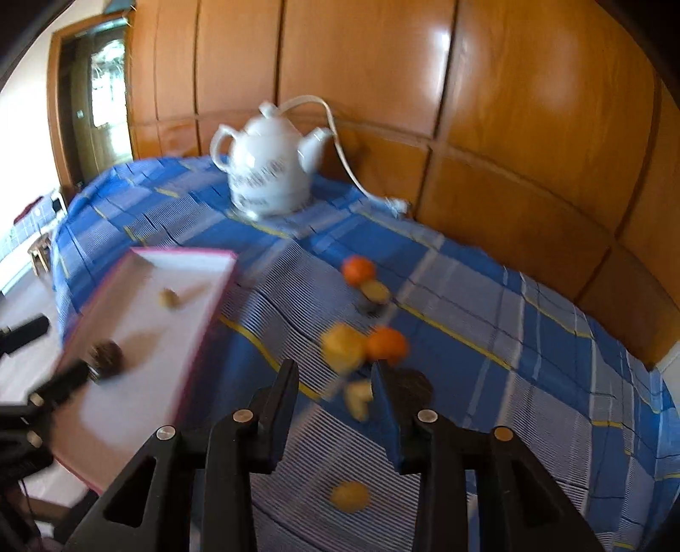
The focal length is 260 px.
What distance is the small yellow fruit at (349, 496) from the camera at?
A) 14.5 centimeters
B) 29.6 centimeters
A
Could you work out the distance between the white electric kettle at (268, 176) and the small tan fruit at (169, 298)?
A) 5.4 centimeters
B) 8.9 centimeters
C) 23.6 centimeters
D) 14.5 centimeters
C
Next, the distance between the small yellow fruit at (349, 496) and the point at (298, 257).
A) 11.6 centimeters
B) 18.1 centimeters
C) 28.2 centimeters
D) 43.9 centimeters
C
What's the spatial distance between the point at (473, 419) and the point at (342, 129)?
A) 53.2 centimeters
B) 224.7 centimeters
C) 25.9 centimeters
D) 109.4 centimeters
A
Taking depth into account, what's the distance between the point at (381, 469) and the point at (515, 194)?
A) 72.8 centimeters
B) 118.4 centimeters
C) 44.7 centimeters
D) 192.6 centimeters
C
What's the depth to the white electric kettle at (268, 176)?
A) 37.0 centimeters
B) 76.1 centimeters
A
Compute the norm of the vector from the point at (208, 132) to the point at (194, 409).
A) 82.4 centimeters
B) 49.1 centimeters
A
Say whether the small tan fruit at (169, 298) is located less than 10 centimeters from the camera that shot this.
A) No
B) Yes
A
